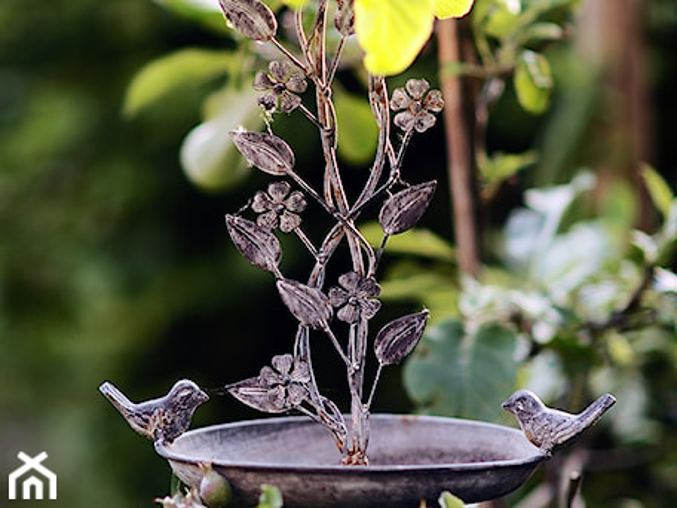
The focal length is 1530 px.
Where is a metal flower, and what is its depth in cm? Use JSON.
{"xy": [279, 207], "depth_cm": 92.8}
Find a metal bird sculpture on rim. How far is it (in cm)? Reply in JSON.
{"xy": [553, 419], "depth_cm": 90.6}
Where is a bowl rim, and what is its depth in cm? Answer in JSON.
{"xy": [351, 470], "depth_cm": 82.7}
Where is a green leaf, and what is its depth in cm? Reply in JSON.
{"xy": [462, 370], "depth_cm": 126.9}
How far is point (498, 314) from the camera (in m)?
1.380
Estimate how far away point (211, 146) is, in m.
1.385
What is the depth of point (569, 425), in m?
0.897
